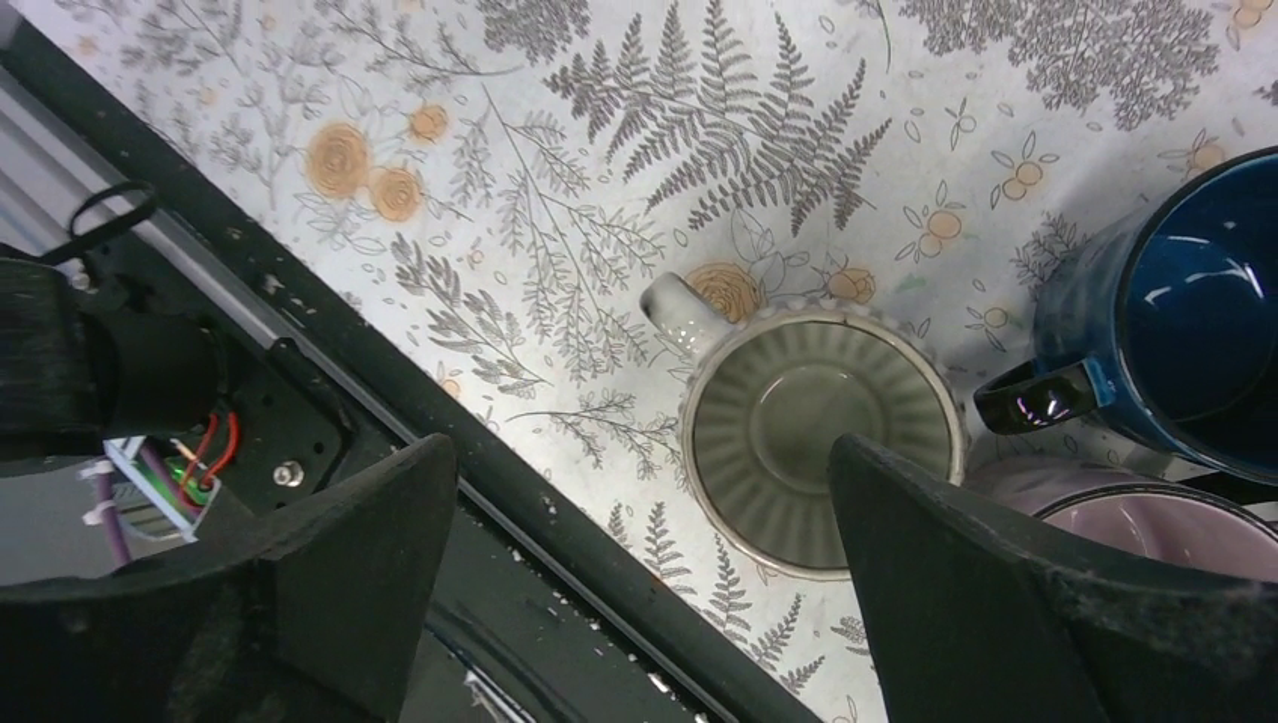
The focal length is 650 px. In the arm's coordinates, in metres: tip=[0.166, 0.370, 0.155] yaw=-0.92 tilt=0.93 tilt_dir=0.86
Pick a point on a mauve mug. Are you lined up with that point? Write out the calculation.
Mauve mug: at (1147, 515)
Where the gripper would land if it went straight down: (702, 428)
Offset right in the image ≈ 0.128 m
Offset up in the image ≈ -0.023 m
Image right, in the arm's axes = (cos(yaw), sin(yaw)) = (cos(-0.92), sin(-0.92)) = (0.606, -0.796)
Image up, in the arm's axes = (-sin(yaw), cos(yaw)) = (0.796, 0.606)
Move = offset right × image right + offset up × image up = 0.128 × (0.606, -0.796) + (-0.023) × (0.796, 0.606) = (0.059, -0.116) m
New position = tip + move = (0.166, 0.370) + (0.059, -0.116) = (0.225, 0.254) m
Distance to move = √(0.059² + (-0.116)²) = 0.130 m
Lined up (within 0.02 m)? 0.130 ≥ 0.02, so no
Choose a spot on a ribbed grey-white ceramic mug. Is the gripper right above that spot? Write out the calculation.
Ribbed grey-white ceramic mug: at (810, 375)
Where the gripper would land if it went straight down: (702, 428)
Offset right in the image ≈ 0.034 m
Offset up in the image ≈ 0.018 m
Image right, in the arm's axes = (cos(yaw), sin(yaw)) = (cos(-0.92), sin(-0.92)) = (0.606, -0.796)
Image up, in the arm's axes = (-sin(yaw), cos(yaw)) = (0.796, 0.606)
Move = offset right × image right + offset up × image up = 0.034 × (0.606, -0.796) + 0.018 × (0.796, 0.606) = (0.035, -0.016) m
New position = tip + move = (0.166, 0.370) + (0.035, -0.016) = (0.201, 0.354) m
Distance to move = √(0.035² + (-0.016)²) = 0.038 m
Lined up (within 0.02 m)? 0.038 ≥ 0.02, so no
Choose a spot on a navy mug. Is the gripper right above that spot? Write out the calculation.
Navy mug: at (1156, 315)
Where the gripper would land if it went straight down: (702, 428)
Offset right in the image ≈ 0.161 m
Offset up in the image ≈ 0.040 m
Image right, in the arm's axes = (cos(yaw), sin(yaw)) = (cos(-0.92), sin(-0.92)) = (0.606, -0.796)
Image up, in the arm's axes = (-sin(yaw), cos(yaw)) = (0.796, 0.606)
Move = offset right × image right + offset up × image up = 0.161 × (0.606, -0.796) + 0.040 × (0.796, 0.606) = (0.129, -0.104) m
New position = tip + move = (0.166, 0.370) + (0.129, -0.104) = (0.295, 0.266) m
Distance to move = √(0.129² + (-0.104)²) = 0.166 m
Lined up (within 0.02 m)? 0.166 ≥ 0.02, so no
